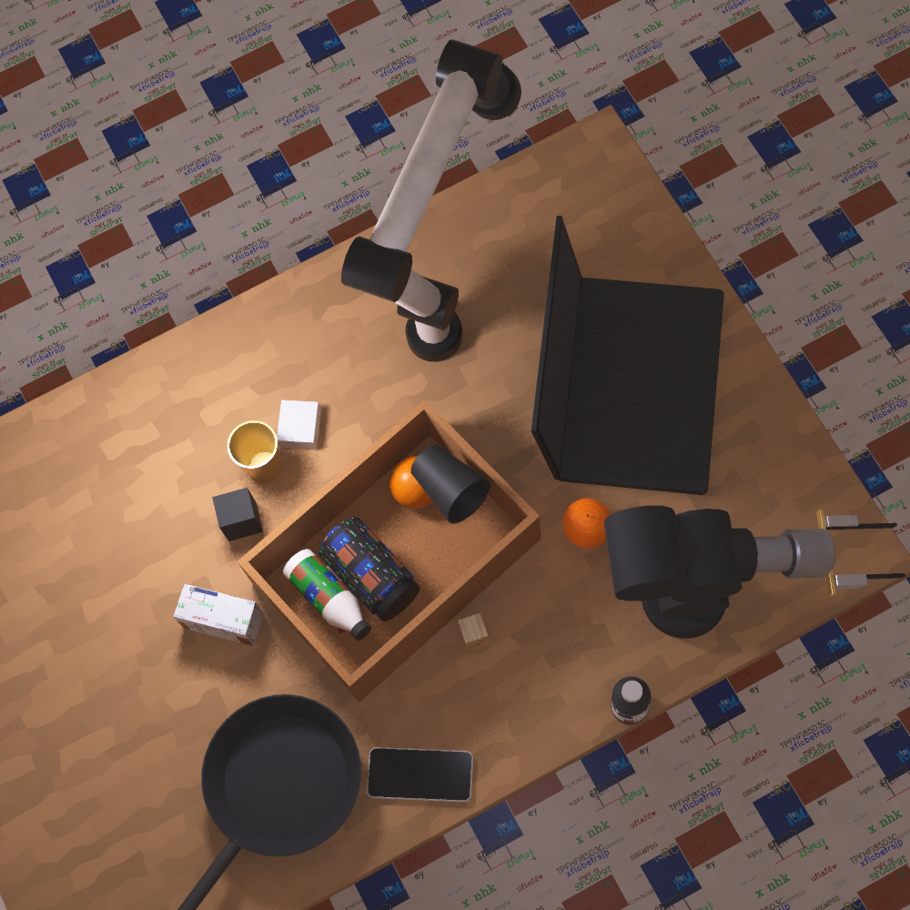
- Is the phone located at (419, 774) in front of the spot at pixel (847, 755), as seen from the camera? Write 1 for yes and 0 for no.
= 1
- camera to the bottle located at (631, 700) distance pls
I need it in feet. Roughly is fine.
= 8
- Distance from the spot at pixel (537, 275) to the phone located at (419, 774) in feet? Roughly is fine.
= 3
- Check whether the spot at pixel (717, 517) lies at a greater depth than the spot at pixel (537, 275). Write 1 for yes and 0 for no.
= 0
